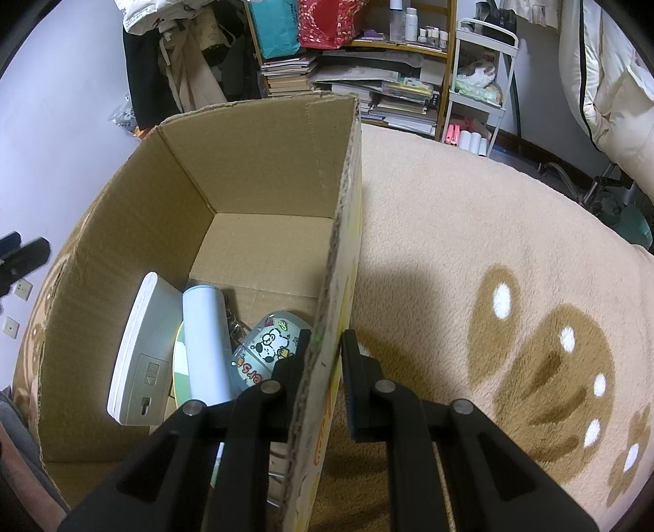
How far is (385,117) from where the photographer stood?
835 millimetres

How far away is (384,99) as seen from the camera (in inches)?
31.29

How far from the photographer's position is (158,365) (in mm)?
140

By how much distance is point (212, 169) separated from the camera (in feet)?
0.552

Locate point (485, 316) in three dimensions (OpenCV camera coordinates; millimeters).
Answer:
(117, 37, 160)

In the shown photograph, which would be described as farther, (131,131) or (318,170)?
(131,131)

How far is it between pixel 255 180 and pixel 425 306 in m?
0.153

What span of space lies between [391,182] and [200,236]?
185 mm

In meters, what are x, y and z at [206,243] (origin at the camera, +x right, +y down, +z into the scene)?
(-0.108, -0.020, 0.210)

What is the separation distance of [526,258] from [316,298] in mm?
190

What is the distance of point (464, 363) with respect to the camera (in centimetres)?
14.6

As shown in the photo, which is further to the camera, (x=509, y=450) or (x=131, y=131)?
(x=131, y=131)

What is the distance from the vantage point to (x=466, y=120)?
789mm

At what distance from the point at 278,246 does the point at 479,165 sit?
247 mm

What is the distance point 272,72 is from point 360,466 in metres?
1.075

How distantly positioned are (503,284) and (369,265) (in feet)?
0.370

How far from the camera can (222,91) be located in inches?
30.97

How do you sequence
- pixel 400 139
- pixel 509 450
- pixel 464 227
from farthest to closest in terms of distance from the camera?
1. pixel 400 139
2. pixel 464 227
3. pixel 509 450

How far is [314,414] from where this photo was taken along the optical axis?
0.066 meters

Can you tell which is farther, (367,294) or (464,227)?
(464,227)

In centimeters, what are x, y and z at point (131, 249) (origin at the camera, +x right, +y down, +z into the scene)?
(-13.0, -1.2, 13.3)

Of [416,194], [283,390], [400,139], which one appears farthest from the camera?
[400,139]

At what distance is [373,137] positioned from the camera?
0.930 ft
